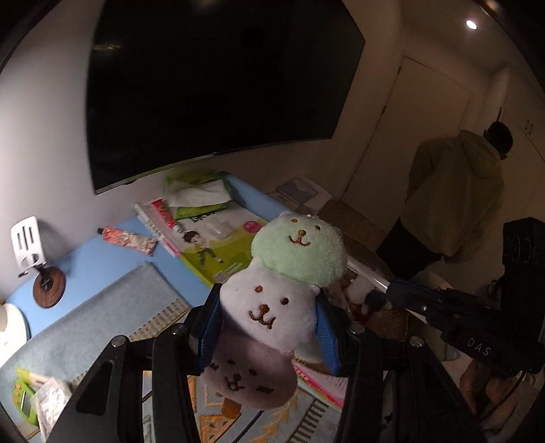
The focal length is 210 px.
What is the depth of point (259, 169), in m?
0.77
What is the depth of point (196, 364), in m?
0.07
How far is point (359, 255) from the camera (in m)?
0.38
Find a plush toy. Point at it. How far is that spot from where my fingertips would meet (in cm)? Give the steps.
Where the fingertips would meet: pixel (266, 289), depth ≈ 13.1 cm
Plush toy: pixel (298, 246), depth ≈ 11.4 cm
Ahead = object depth − fingertip depth = 11.4 − 13.1 = -1.7 cm
Right of the fingertips ≈ 1.7 cm
Down from the fingertips ≈ -2.8 cm
Straight-line distance = √(ahead² + right² + down²) = √((-1.7)² + 1.7² + (-2.8)²) = 3.7 cm
